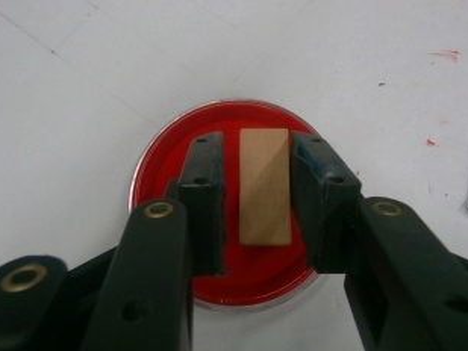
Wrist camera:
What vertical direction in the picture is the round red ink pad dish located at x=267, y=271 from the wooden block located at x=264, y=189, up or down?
Down
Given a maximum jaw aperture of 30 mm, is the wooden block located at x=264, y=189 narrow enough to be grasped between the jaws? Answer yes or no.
Yes
